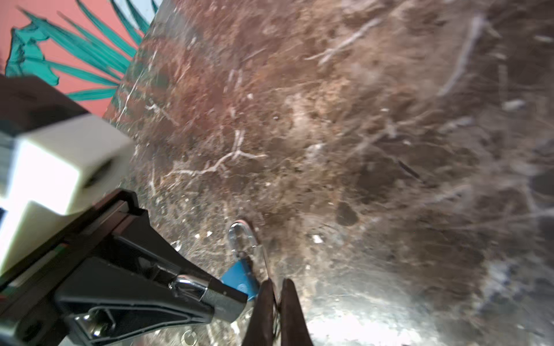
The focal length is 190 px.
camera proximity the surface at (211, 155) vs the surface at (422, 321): the surface at (422, 321)
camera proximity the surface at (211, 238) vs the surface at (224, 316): the surface at (224, 316)
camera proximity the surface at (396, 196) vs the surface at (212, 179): the surface at (396, 196)
